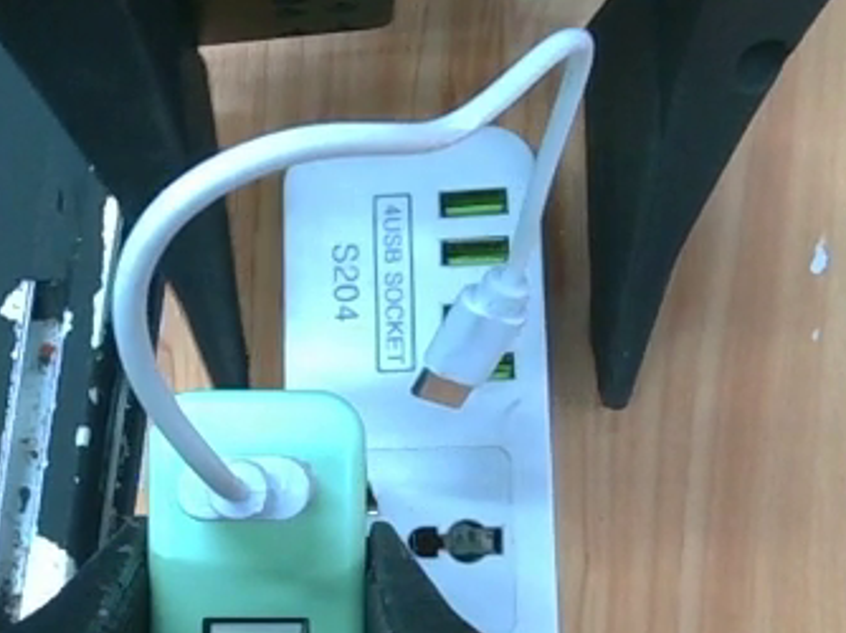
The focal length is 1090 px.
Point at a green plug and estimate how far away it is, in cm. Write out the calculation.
Location: (259, 588)
Opposite edges: (150, 559), (363, 559)
Size in pixels = 363 - 150 = 213 px
True size ~ 2.5 cm
Distance from the camera = focal length * true size / size in pixels = 1090 * 2.5 / 213 = 12.8 cm
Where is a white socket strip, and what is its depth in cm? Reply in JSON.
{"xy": [462, 462], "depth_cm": 19.8}
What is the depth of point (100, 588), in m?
0.12
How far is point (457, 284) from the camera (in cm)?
20.2
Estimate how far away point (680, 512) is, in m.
0.22
